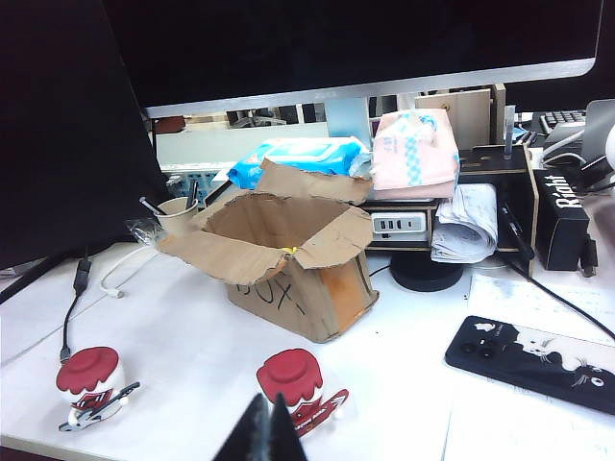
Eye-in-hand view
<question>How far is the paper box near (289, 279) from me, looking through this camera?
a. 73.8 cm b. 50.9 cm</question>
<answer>b</answer>
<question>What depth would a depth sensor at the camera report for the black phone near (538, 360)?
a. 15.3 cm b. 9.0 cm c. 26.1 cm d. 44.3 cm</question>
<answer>d</answer>
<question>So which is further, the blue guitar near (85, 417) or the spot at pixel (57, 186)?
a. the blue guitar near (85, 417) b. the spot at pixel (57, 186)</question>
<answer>b</answer>
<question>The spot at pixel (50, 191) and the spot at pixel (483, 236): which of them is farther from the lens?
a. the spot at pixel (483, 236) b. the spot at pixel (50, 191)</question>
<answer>b</answer>
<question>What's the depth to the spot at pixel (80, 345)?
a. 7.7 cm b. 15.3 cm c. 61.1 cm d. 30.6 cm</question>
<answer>c</answer>
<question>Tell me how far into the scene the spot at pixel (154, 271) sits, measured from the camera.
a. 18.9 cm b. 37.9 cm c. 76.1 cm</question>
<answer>c</answer>
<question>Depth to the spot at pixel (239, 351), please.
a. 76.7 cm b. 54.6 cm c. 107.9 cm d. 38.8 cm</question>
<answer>b</answer>
